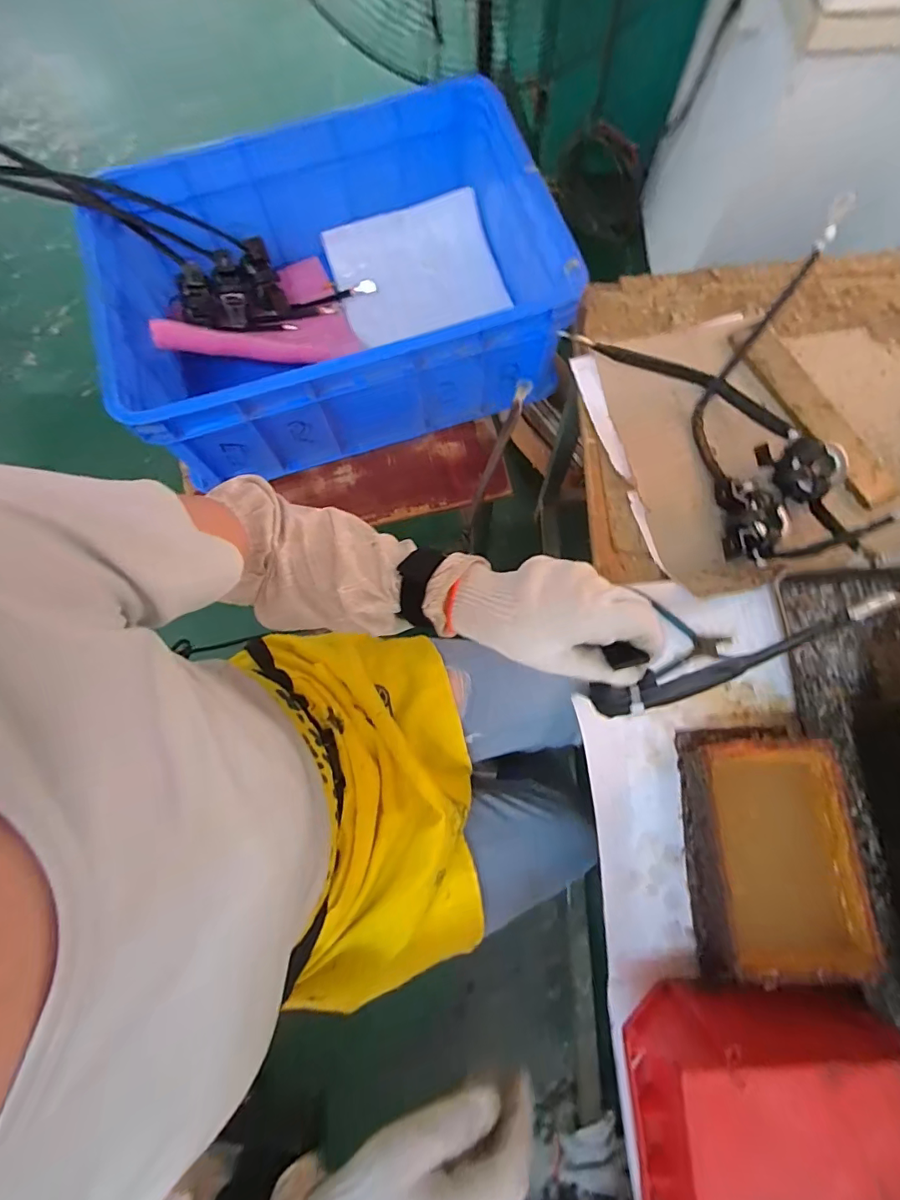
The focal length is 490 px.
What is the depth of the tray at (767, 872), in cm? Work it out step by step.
Edges: (772, 734), (774, 986)
True size: about 24.7 cm
Apparent size = sqrt((774 - 772)^2 + (986 - 734)^2) = 252 px
Depth = focal length * true size / apparent size = 490 * 24.7 / 252 = 48.0 cm
